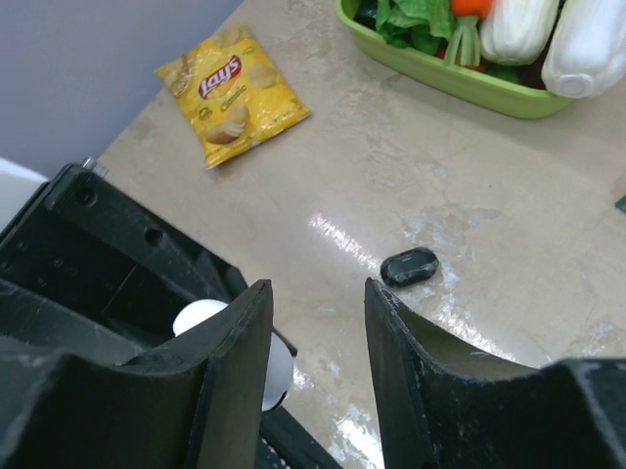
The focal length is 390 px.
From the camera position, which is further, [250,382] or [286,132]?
[286,132]

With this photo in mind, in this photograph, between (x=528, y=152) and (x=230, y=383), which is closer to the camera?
(x=230, y=383)

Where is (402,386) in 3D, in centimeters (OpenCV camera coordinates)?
(1.7, 3.0, 7.9)

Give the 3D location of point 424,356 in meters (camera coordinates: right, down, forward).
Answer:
(0.020, 0.022, 0.074)

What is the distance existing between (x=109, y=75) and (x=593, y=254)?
733mm

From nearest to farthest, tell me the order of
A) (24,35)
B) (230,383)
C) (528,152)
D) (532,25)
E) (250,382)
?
(230,383)
(250,382)
(532,25)
(528,152)
(24,35)

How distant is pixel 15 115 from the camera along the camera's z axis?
22.00 inches

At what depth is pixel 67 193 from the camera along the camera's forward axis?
6.12 inches

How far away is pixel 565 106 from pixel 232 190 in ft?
1.486

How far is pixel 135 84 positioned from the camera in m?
0.659

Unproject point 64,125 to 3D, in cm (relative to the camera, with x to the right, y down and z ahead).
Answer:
(-41.3, -18.5, 61.3)

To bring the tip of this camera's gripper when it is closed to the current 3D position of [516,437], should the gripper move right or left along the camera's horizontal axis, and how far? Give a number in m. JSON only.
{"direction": "right", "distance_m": 0.022}

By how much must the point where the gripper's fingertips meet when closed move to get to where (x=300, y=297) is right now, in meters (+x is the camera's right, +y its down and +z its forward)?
(-0.024, 0.054, 0.334)

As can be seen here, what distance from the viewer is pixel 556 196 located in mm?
444

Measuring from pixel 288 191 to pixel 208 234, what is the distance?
12.9cm

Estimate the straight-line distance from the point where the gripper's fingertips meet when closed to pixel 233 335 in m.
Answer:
0.064

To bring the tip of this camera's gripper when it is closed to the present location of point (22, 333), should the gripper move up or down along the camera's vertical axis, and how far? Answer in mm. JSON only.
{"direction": "down", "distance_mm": 20}

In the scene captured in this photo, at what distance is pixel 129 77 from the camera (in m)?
0.645

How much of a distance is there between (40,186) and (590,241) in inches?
19.33

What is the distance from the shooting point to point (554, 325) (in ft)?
1.320

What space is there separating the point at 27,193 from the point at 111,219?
4.0 centimetres

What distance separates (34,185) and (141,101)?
1.933 ft

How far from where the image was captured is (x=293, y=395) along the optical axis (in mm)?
447

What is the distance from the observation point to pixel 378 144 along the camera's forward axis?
52.5 cm

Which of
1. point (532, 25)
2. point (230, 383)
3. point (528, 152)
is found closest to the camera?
point (230, 383)

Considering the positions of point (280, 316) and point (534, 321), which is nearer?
point (534, 321)

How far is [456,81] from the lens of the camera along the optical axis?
46.7 centimetres
